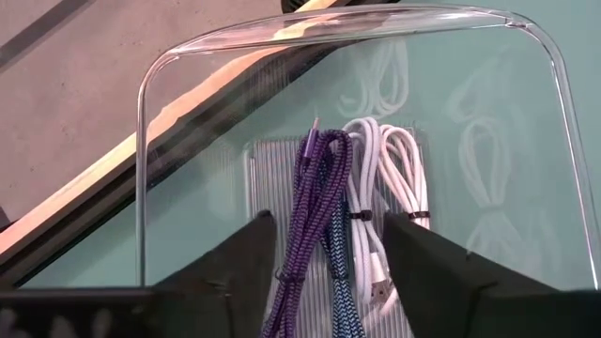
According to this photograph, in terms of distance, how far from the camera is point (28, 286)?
21.9 cm

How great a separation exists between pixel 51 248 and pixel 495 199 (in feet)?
1.003

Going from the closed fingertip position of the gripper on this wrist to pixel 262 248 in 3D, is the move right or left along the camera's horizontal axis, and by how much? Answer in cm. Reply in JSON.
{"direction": "left", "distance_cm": 2.1}

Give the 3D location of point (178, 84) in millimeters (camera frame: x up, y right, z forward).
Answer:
(62, -89, 216)

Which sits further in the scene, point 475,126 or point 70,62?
point 70,62

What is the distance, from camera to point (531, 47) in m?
0.204

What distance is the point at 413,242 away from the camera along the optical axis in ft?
0.269

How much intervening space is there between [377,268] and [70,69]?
49.74 inches

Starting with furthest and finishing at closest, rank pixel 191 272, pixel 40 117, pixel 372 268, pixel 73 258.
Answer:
1. pixel 40 117
2. pixel 73 258
3. pixel 372 268
4. pixel 191 272

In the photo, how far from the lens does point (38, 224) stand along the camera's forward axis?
0.208 meters

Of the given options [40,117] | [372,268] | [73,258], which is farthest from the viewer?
[40,117]

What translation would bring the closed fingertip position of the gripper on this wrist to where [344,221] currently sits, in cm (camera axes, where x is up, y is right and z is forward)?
(-1.2, 1.6, 8.5)

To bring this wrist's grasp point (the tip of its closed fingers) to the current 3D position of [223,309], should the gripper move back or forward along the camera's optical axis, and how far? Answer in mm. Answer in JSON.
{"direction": "back", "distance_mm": 54}

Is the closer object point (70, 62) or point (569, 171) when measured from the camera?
point (569, 171)

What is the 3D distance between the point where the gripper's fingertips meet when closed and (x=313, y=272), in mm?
105

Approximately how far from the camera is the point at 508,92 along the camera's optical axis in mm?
203

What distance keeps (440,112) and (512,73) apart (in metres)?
0.055

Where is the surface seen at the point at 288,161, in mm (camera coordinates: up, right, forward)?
(7, -10, 211)

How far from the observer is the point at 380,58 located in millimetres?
212

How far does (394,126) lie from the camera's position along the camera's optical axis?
20.7cm

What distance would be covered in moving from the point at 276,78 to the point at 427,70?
105 millimetres

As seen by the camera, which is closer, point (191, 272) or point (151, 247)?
point (191, 272)

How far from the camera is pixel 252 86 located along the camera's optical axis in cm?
21.0

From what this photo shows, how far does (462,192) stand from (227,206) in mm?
158

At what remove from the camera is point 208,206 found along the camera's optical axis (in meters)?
0.213

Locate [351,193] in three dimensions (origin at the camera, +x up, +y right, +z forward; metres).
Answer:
(-0.014, 0.031, 0.192)

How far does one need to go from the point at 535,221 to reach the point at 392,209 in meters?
0.094
